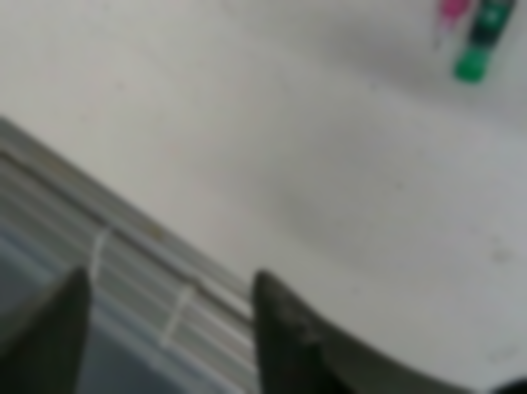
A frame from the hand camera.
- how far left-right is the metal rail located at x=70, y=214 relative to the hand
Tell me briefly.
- Best guess: 77 millimetres to the left.
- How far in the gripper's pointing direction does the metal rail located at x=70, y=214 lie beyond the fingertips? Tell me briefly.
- Around 149 millimetres to go.
